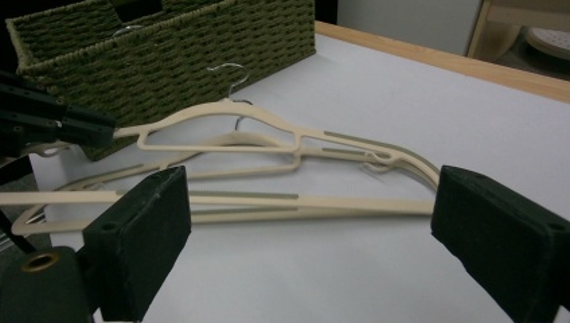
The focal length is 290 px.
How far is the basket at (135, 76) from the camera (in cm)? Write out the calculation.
Physical span ≈ 34.3 cm
Edges: (19, 63), (295, 63)
Span in the image = 295 - 19 = 276 px
Depth = focal length · physical span / span in the image = 290 · 34.3 / 276 = 36.0 cm
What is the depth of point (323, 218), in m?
0.251
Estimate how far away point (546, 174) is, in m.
0.257
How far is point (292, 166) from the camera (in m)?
0.296
